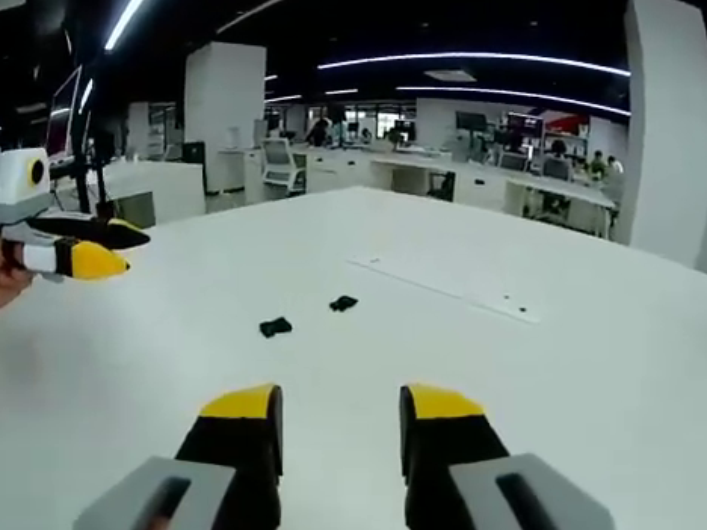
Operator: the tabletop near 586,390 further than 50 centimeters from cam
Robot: No
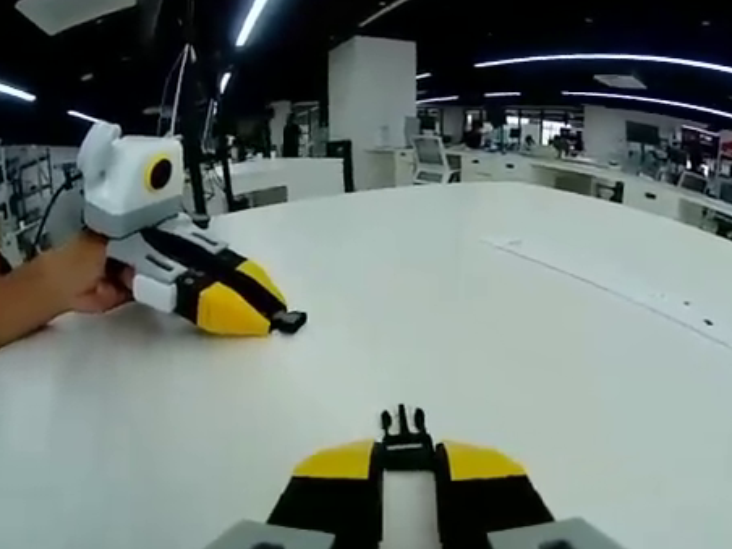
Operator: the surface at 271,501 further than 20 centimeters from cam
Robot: No
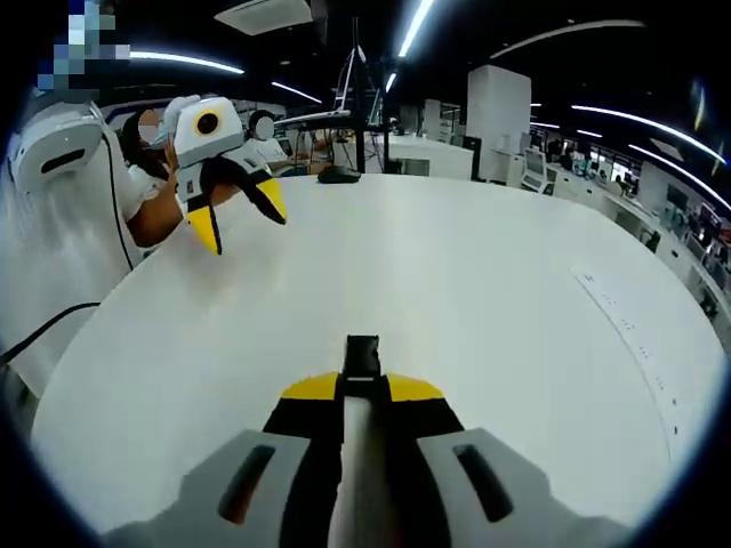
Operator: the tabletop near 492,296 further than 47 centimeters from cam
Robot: No
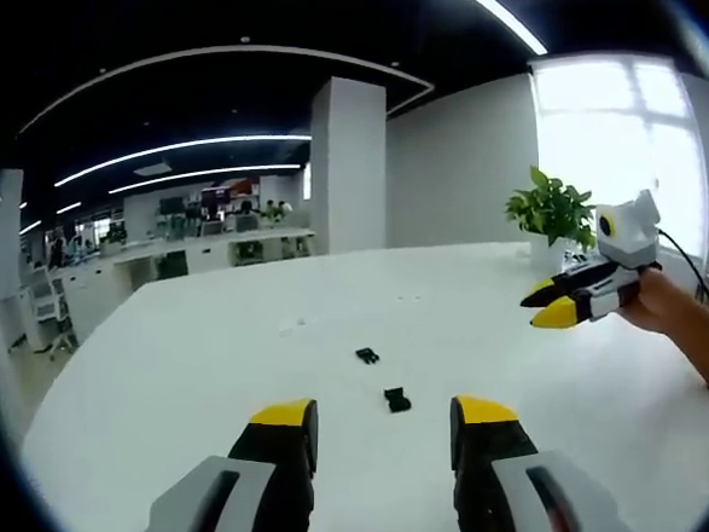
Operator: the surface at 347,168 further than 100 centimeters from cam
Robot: Yes
